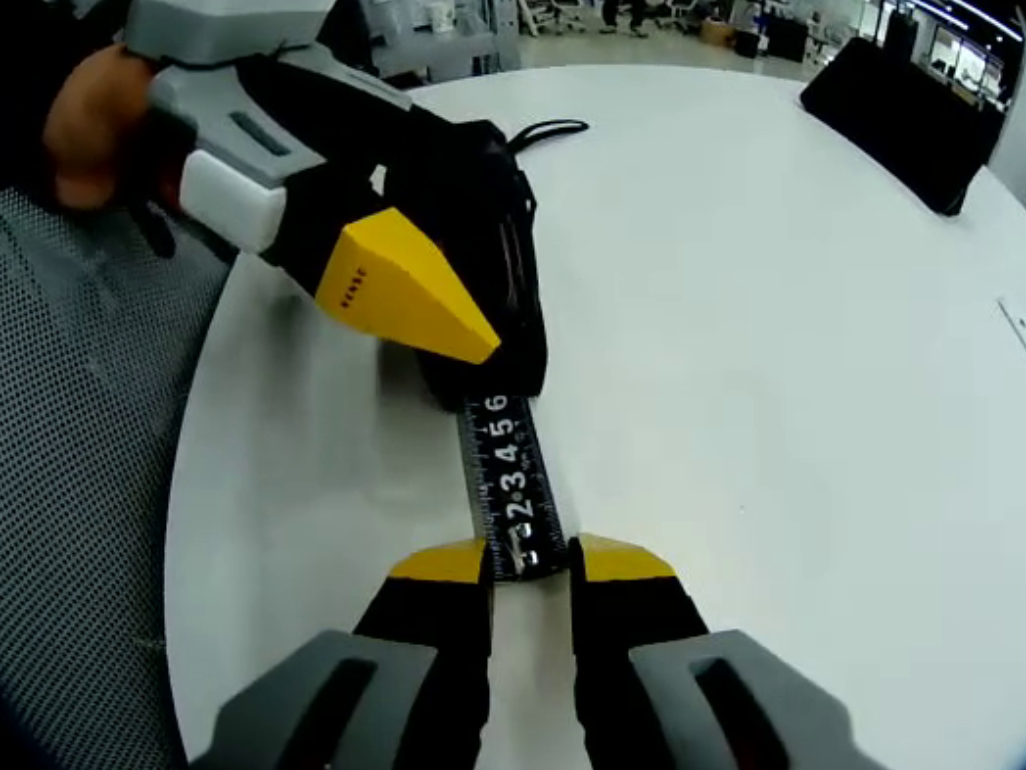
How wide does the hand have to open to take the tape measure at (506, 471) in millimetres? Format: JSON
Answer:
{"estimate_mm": 24}
